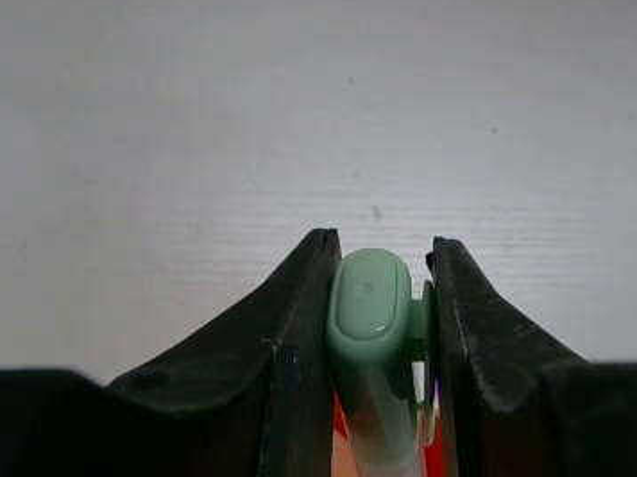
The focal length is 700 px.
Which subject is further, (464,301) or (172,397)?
(464,301)

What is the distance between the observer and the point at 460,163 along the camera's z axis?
0.33m

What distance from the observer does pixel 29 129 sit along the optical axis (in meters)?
0.30

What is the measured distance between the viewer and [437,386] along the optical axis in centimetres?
12.2

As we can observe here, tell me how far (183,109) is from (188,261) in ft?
0.22

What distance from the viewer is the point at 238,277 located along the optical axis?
30.1cm

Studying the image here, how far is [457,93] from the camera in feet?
1.12

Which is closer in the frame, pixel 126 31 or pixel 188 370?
pixel 188 370

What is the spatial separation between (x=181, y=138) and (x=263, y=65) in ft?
0.17

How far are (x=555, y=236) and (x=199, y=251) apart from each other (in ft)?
0.55

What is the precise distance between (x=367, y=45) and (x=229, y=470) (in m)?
0.30

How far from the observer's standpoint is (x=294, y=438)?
96 millimetres

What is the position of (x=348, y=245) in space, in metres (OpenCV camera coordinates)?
(0.014, 0.003, 0.313)

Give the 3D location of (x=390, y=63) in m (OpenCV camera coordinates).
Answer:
(0.036, -0.087, 0.339)

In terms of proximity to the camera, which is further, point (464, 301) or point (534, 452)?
point (464, 301)

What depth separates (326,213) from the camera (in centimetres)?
31.4

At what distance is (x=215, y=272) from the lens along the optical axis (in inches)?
11.80
